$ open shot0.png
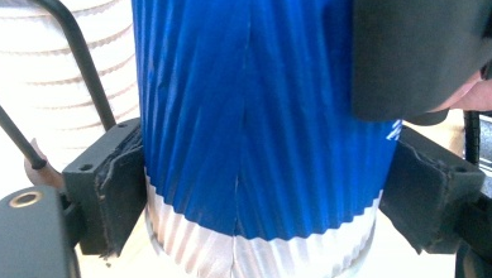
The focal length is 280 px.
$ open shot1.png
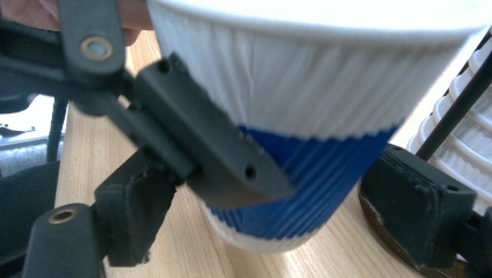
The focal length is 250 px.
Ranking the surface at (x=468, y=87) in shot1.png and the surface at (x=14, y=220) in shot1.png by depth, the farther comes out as the surface at (x=14, y=220) in shot1.png.
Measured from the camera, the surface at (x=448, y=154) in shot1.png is 4.8 inches away.
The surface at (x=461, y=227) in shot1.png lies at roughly 2.5 inches from the camera.
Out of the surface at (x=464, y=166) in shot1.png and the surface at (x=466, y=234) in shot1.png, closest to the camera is the surface at (x=466, y=234) in shot1.png.
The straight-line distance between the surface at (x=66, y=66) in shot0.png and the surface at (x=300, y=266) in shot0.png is 5.1 inches.
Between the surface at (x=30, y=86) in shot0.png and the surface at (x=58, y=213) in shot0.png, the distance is 4.0 inches.
